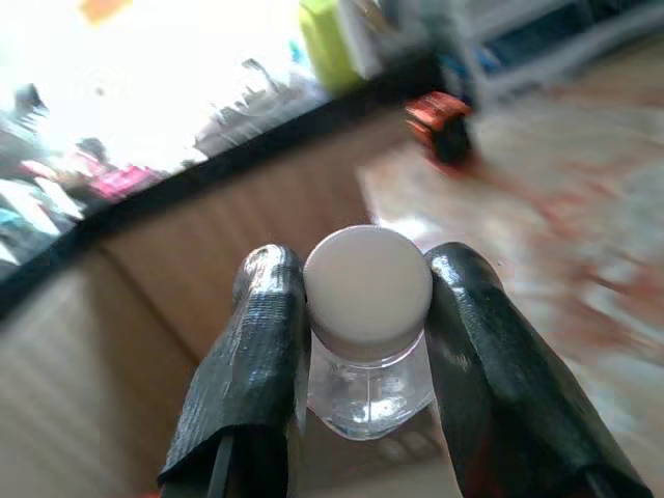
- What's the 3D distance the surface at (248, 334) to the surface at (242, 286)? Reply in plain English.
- Straight-line distance, the surface at (248, 334) to the surface at (242, 286): 19 mm.
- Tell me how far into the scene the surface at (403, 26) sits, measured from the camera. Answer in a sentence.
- The range from the camera to the surface at (403, 26) is 952 mm.
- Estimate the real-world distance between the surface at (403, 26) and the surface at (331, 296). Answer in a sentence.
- A string stretched from the surface at (403, 26) to the surface at (331, 296) would measure 1015 mm.
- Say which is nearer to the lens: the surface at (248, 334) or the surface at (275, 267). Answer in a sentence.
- In the depth comparison of the surface at (248, 334) and the surface at (275, 267), the closer one is the surface at (248, 334).
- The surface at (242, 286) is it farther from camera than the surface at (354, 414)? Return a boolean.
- False
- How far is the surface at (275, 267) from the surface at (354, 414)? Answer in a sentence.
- The vector from the surface at (275, 267) to the surface at (354, 414) has a length of 54 mm.
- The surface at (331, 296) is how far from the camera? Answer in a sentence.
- The surface at (331, 296) sits 89 mm from the camera.
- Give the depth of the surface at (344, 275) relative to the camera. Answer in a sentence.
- The surface at (344, 275) has a depth from the camera of 91 mm.
